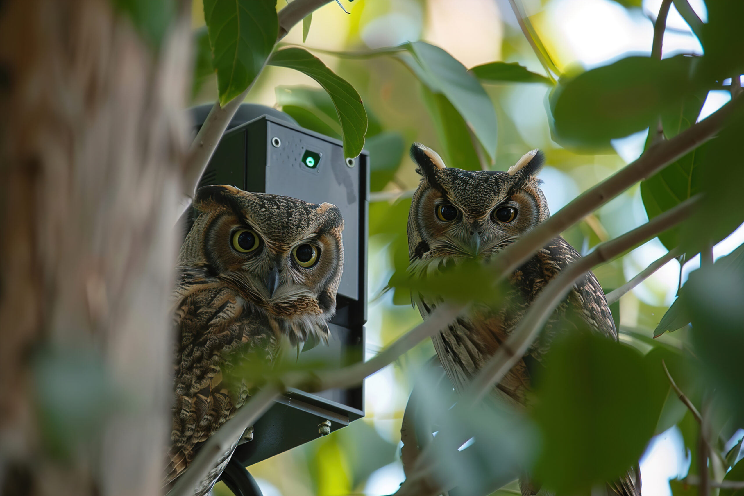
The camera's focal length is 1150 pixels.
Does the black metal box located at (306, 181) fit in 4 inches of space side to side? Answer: No
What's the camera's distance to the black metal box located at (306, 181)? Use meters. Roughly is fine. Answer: 1.05
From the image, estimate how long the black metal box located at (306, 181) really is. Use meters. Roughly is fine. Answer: 0.28
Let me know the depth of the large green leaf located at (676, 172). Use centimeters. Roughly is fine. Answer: 89
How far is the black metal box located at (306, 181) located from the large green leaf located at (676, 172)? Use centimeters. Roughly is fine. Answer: 33
